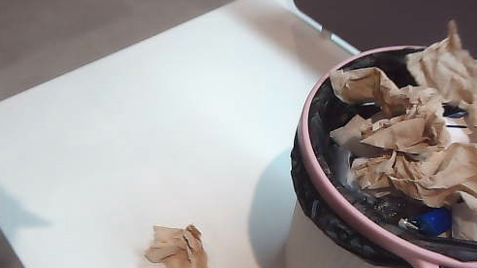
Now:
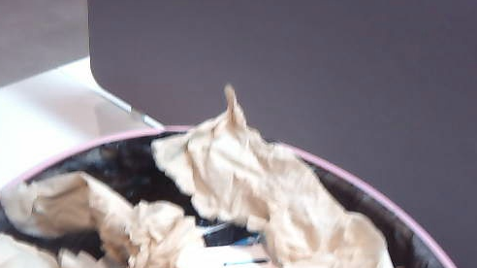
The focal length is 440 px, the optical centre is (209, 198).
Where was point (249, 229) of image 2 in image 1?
[460, 107]
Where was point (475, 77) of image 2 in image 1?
out of view
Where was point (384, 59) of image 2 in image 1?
out of view
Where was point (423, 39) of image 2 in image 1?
out of view
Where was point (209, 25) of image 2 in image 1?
out of view
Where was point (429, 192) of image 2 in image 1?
out of view
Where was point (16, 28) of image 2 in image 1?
out of view
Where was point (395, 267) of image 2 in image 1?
out of view
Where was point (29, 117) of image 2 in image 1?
[243, 30]
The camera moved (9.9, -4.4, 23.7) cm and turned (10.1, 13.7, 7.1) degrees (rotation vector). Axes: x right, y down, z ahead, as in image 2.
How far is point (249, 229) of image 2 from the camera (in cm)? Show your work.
Same point in image 1: (460, 107)
Lens distortion: small
With the camera's turn undone = (460, 107) rotated by (-10.1, -13.7, -7.1) degrees = (324, 170)
Parallax in x = 324 - 249 = 75 px
Pixels from centre = 324 - 209 = 115 px
Depth = (focal length · move right - pixels from centre · move ahead) / parallax = (440 · 9.9 - 115 · 23.7) / 75 = (4356 - 2725.5) / 75 = 1630.5 / 75 = 21.7 cm
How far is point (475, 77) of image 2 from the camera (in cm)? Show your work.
Same point in image 1: out of view, so can't triangulate
Estimated depth ≈ 39.1 cm
